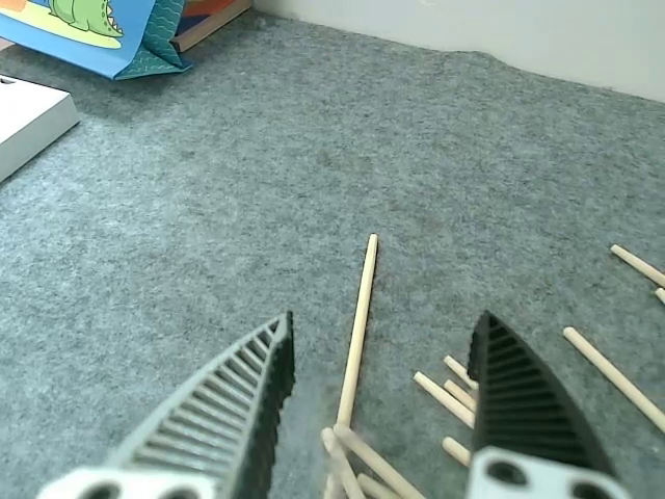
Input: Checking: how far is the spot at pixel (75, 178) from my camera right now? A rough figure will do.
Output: 0.30 m
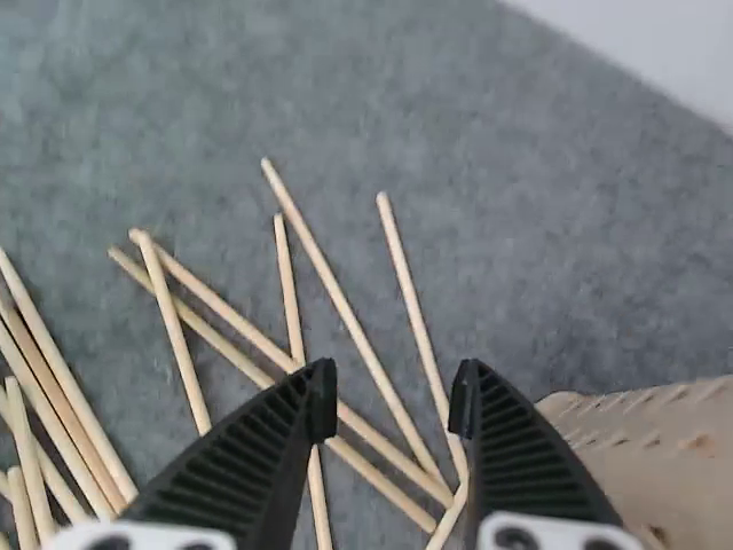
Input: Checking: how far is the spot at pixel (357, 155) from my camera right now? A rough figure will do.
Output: 0.29 m
